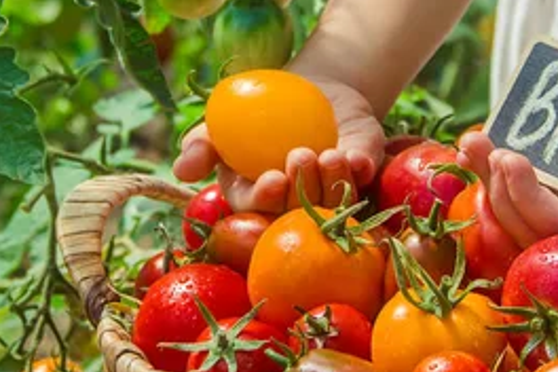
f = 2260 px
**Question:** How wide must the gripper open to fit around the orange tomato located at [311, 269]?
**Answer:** Around 0.063 m across.

